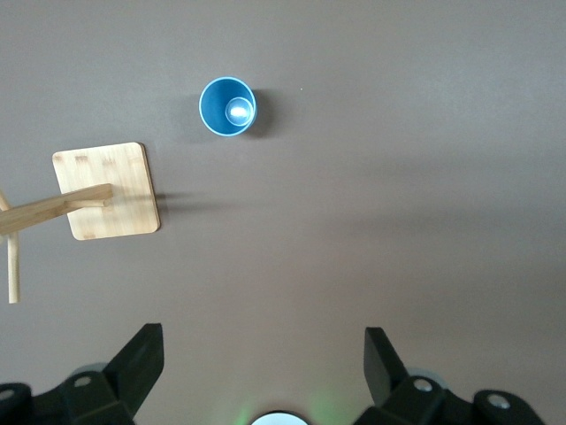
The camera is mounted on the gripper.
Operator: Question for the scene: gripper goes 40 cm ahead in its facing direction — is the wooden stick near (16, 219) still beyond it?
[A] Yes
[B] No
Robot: [B] No
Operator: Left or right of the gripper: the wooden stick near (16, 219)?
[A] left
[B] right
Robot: [A] left
